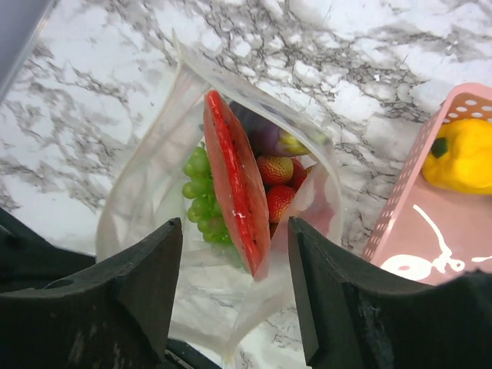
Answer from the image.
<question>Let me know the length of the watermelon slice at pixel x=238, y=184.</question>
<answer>15.0 cm.</answer>
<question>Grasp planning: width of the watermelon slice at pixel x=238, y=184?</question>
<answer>4.1 cm.</answer>
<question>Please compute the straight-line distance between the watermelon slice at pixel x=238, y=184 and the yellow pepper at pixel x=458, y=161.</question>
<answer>20.7 cm.</answer>
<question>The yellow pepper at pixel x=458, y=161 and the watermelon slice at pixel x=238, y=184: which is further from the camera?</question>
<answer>The yellow pepper.</answer>
